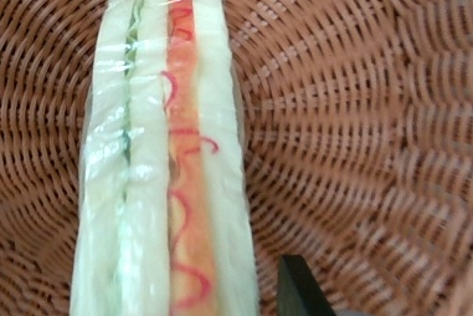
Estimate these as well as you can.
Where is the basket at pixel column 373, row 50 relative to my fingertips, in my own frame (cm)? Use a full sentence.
Along the gripper's own axes, the basket at pixel column 373, row 50 is offset from the fingertips by 10.1 cm to the right, 6.8 cm up and 6.4 cm forward.
